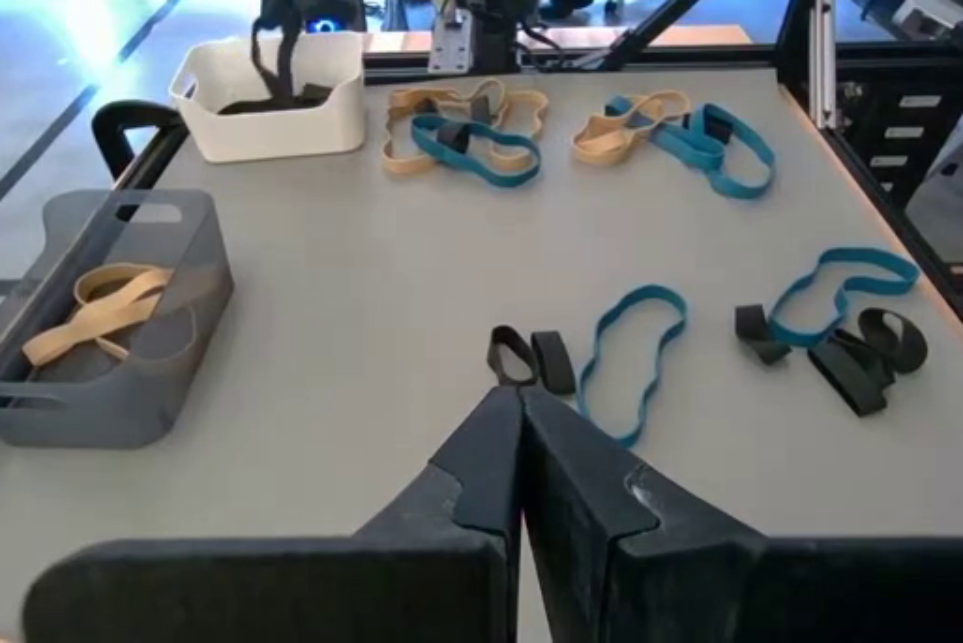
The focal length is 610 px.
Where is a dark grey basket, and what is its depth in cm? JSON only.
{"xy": [90, 402], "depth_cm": 36.4}
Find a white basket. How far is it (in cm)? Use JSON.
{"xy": [216, 81], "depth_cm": 71.0}
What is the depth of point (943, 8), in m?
1.704
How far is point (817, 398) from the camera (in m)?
0.409
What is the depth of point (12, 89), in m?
2.760
